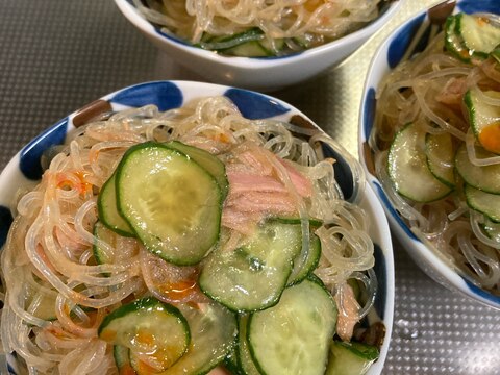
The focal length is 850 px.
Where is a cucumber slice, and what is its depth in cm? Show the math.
Location: (169, 202)
Edge pixels: (132, 147), (204, 255)
Size in pixels = sqrt((204 - 132)^2 + (255 - 147)^2) = 130 px
Real size: about 3.5 cm
Distance = focal length * real size / size in pixels = 850 * 3.5 / 130 = 22.9 cm
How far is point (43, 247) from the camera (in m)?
0.238
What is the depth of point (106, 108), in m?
0.267
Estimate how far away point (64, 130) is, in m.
0.262
